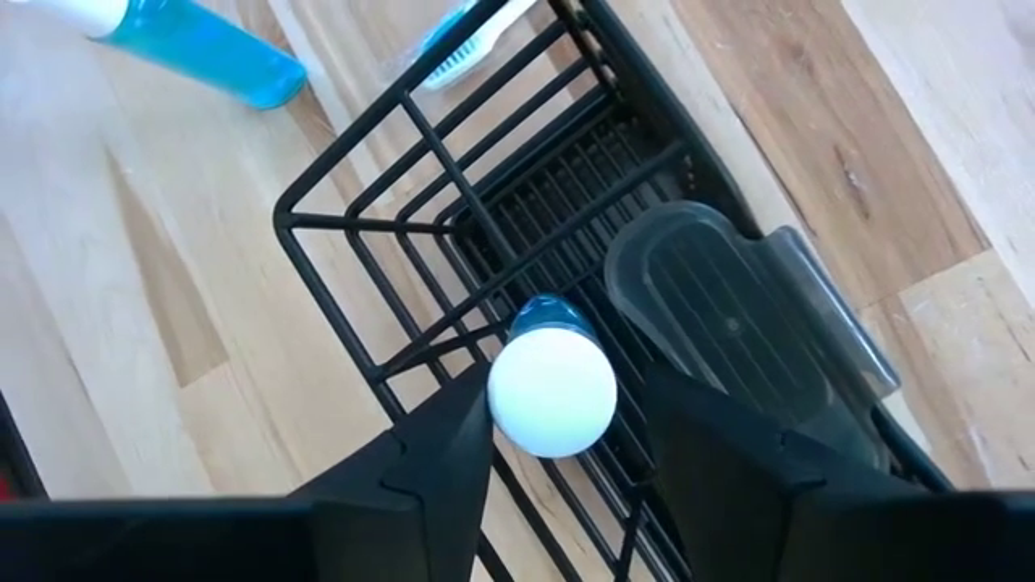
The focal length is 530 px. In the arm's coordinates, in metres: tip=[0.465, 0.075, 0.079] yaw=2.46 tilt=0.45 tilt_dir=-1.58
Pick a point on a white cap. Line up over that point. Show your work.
White cap: at (552, 388)
Going straight down, the gripper lands at: (578, 378)
Gap right in the image ≈ 0.000 m
Gap up in the image ≈ 0.002 m
Image right, in the arm's axes = (cos(yaw), sin(yaw)) = (cos(2.46), sin(2.46)) = (-0.777, 0.630)
Image up, in the arm's axes = (-sin(yaw), cos(yaw)) = (-0.630, -0.777)
Move = gap right × image right + gap up × image up = 0.000 × (-0.777, 0.630) + 0.002 × (-0.630, -0.777) = (-0.001, -0.002) m
Goal = tip + move = (0.465, 0.075) + (-0.001, -0.002) = (0.464, 0.073) m
Distance to move = √((-0.001)² + (-0.002)²) = 0.002 m
Already lined up (within 0.02 m)? 0.002 < 0.02, so yes
